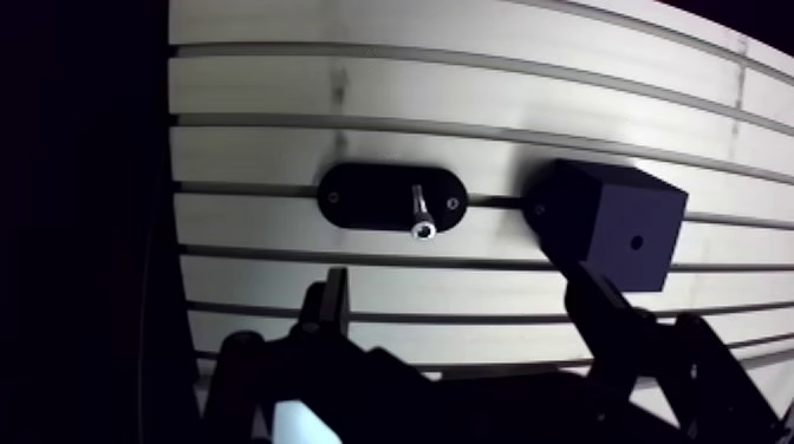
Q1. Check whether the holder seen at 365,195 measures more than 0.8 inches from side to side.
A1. Yep

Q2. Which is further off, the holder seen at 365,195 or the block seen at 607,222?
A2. The holder

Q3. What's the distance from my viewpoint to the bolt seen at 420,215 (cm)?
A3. Around 27.5 centimetres

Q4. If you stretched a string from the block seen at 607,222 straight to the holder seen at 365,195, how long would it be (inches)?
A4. Around 6.3 inches

